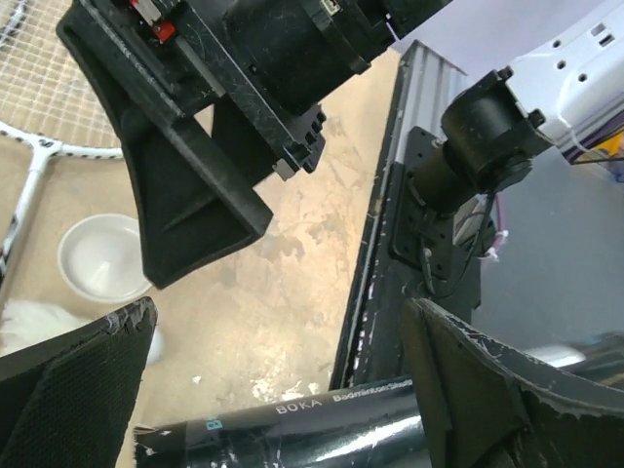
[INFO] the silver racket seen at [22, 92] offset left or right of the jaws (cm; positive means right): -21
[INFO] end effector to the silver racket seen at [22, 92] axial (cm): 22
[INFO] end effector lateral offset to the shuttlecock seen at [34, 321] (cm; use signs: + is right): -16
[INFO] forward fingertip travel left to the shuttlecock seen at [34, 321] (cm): 5
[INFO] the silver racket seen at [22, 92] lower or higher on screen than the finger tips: higher
